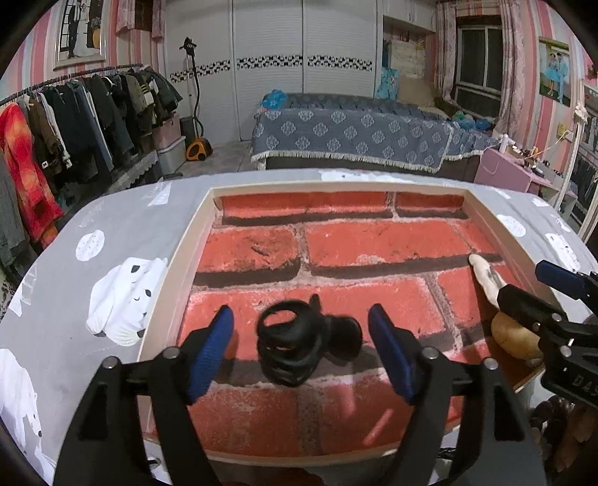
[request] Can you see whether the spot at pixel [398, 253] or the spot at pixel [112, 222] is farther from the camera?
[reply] My answer is the spot at pixel [112, 222].
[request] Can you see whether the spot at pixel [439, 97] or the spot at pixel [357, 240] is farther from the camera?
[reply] My answer is the spot at pixel [439, 97].
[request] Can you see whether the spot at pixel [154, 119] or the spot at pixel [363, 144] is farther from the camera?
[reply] My answer is the spot at pixel [154, 119].
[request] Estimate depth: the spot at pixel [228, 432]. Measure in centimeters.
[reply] Roughly 9.4 centimeters.
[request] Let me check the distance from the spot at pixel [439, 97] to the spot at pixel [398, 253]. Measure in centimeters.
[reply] 355.9 centimeters
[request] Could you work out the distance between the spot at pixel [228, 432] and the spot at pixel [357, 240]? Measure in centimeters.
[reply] It comes to 19.3 centimeters.
